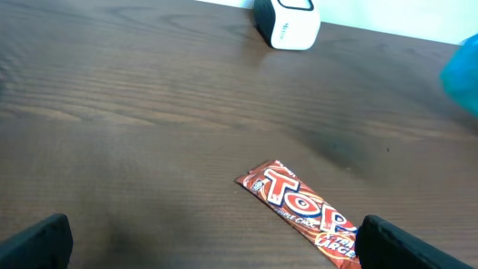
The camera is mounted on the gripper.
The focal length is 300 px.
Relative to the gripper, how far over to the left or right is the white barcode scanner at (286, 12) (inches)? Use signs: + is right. 4.6
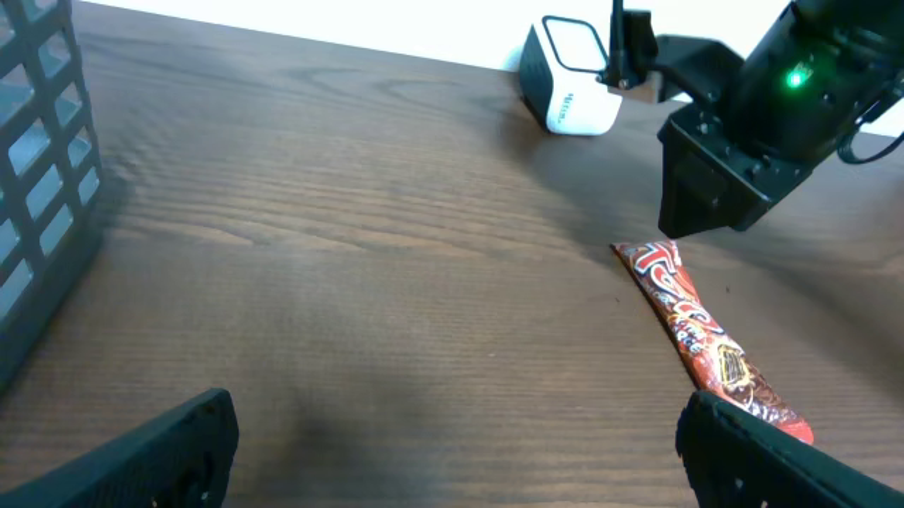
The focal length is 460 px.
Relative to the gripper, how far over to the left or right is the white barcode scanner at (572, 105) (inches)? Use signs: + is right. 4.8
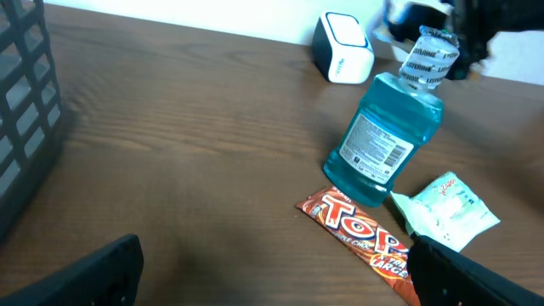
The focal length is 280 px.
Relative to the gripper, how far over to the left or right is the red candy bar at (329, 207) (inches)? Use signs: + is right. 2.2
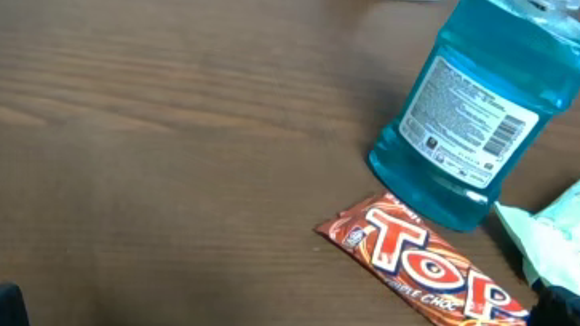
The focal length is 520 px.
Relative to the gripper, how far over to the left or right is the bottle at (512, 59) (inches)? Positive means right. 4.3
